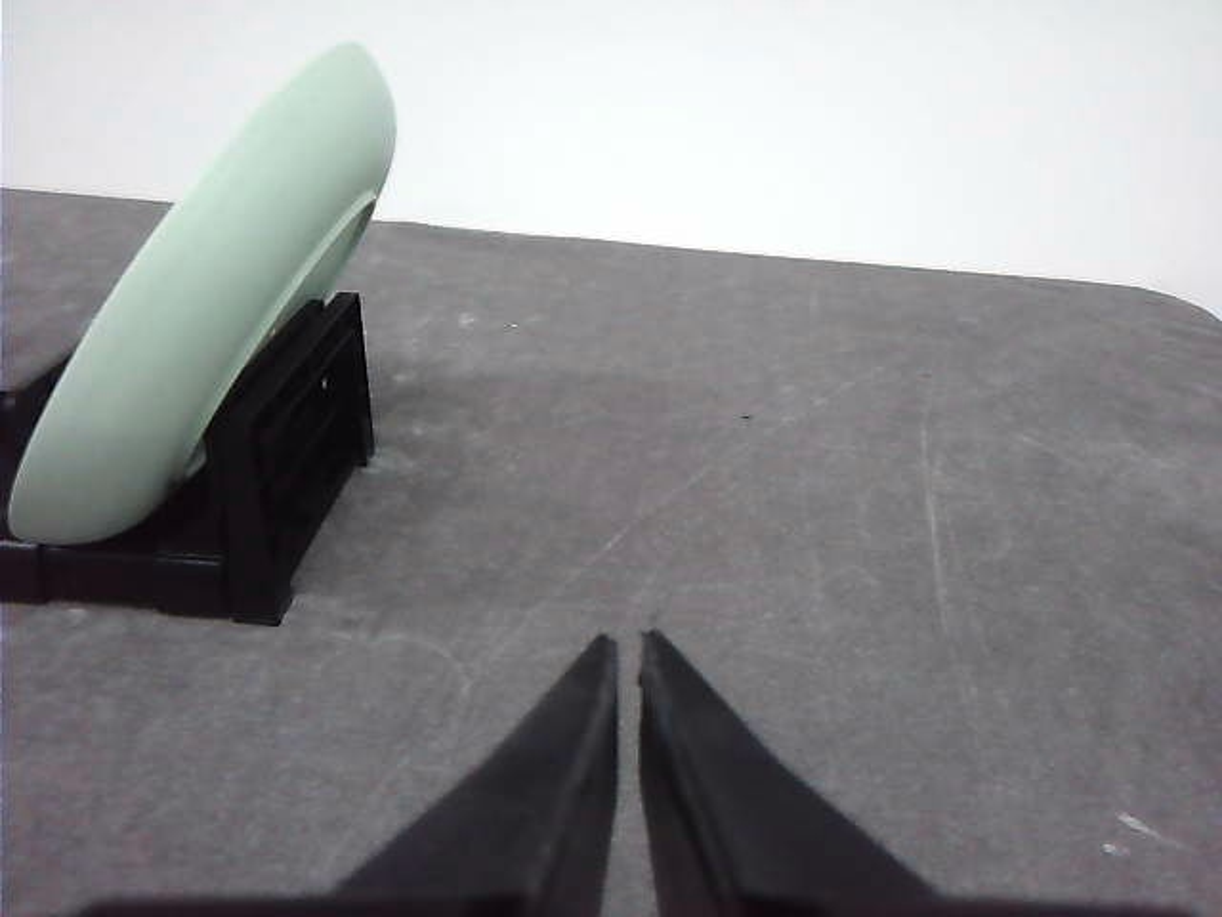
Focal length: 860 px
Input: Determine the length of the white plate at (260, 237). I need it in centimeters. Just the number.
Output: 17.5
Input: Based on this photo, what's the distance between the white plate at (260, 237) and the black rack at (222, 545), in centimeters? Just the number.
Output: 11.4
